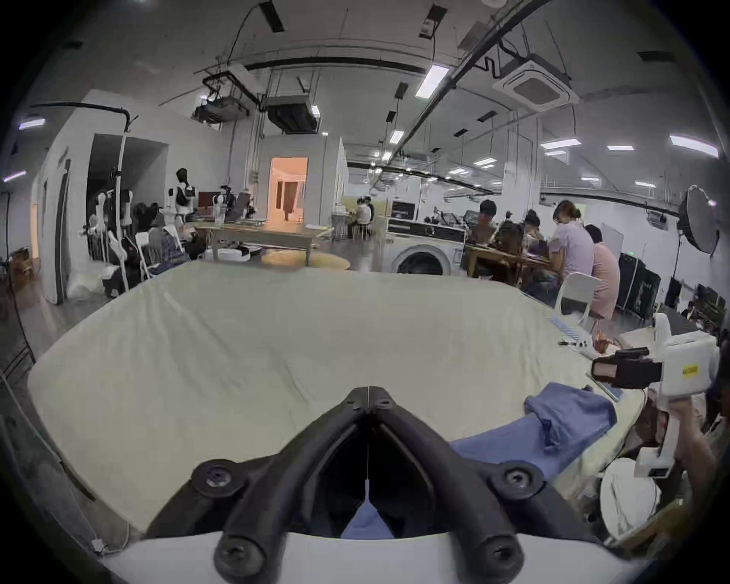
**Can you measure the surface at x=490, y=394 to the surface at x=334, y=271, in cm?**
85 cm.

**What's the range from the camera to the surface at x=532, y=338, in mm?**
559 mm.

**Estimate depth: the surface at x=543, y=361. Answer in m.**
0.44 m.

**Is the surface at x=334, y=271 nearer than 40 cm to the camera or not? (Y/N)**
N.

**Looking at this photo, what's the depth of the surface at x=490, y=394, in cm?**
35 cm.

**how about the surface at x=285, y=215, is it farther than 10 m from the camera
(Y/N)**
N.

